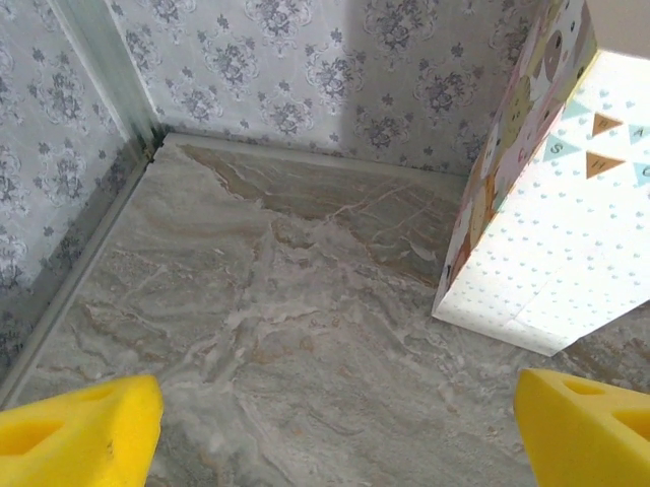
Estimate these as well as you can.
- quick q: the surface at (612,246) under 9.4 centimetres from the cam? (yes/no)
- no
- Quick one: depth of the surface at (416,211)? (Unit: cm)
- 45.2 centimetres, roughly.
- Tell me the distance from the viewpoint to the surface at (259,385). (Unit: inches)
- About 13.7 inches.
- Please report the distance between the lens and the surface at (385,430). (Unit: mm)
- Close to 329 millimetres.
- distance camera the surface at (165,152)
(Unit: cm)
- That's 49.8 centimetres.
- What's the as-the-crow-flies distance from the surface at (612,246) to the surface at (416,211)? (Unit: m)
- Around 0.233 metres, point to point.
